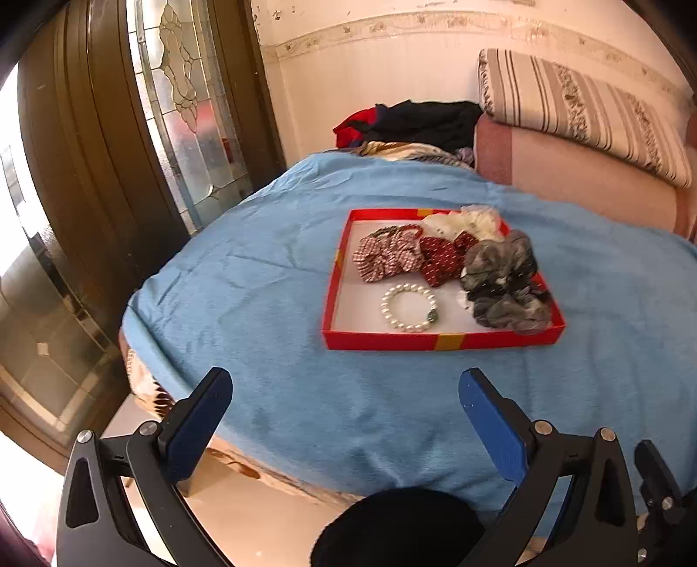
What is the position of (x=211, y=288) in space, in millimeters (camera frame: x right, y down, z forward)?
(-208, -4, 376)

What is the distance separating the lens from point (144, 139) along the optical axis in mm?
549

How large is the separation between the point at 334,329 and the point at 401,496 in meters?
0.184

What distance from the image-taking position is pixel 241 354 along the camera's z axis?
0.925 ft

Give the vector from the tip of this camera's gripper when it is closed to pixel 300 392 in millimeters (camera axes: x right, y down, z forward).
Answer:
(-44, 62, 112)

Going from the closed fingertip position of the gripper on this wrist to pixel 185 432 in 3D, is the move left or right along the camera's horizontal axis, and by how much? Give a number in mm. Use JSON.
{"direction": "left", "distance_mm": 51}

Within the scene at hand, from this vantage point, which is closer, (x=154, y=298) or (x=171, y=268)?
(x=154, y=298)

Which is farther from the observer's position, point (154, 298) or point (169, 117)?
point (169, 117)

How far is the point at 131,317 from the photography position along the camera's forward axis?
0.360m

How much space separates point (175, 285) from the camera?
1.322ft

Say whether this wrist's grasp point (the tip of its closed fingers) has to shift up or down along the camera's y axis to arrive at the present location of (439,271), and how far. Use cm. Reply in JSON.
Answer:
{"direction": "up", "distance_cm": 5.8}

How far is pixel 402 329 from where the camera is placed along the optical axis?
275mm

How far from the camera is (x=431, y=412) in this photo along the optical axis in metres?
0.209

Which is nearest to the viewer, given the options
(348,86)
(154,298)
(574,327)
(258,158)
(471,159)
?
(574,327)

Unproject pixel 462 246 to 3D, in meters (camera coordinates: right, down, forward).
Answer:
(0.147, -0.057, 0.316)

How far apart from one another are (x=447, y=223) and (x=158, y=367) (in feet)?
1.497

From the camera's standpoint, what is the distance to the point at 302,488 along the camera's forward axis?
0.820 feet

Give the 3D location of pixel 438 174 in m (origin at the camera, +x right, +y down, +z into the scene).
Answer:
(0.231, -0.295, 0.601)

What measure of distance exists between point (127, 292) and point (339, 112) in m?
1.064

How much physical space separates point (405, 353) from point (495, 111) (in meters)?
0.651

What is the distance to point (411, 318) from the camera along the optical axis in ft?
0.934

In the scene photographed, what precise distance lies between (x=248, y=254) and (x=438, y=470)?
0.410 m

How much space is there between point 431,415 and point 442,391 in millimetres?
26

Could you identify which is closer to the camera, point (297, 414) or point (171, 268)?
point (297, 414)

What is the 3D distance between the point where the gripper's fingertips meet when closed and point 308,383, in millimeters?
134

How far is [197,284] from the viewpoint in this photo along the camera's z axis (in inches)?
15.43

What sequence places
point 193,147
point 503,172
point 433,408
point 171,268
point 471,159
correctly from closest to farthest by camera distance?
point 433,408 → point 171,268 → point 503,172 → point 471,159 → point 193,147
